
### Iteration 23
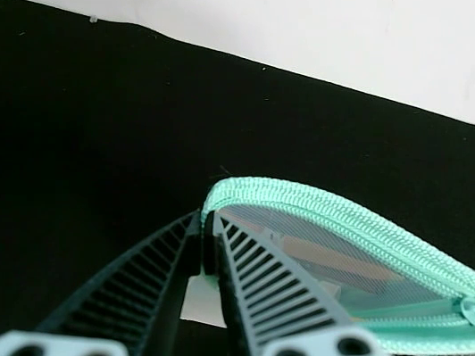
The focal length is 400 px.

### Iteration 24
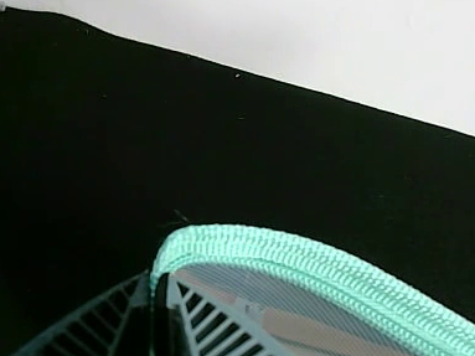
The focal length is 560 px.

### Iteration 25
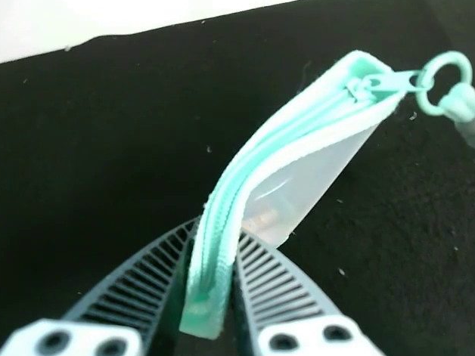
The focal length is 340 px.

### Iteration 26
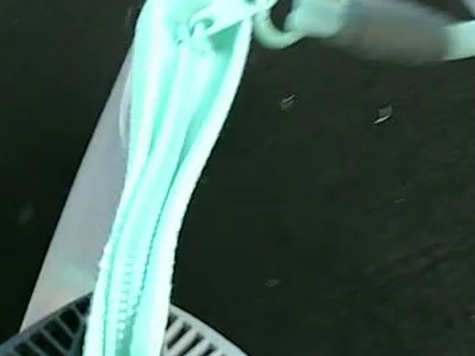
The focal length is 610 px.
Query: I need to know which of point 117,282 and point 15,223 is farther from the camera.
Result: Point 15,223.
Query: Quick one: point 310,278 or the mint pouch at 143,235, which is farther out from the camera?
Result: Point 310,278 is deeper.
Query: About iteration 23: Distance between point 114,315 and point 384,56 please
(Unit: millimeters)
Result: That's roughly 275 mm.
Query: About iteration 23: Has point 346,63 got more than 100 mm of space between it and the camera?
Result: yes
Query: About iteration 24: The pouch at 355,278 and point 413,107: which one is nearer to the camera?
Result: The pouch at 355,278.
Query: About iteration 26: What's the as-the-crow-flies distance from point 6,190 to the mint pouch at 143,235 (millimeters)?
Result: About 187 mm, straight-line.
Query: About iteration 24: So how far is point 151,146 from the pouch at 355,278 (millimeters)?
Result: Around 148 mm.
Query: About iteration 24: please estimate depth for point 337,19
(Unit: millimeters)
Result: The depth is 310 mm.
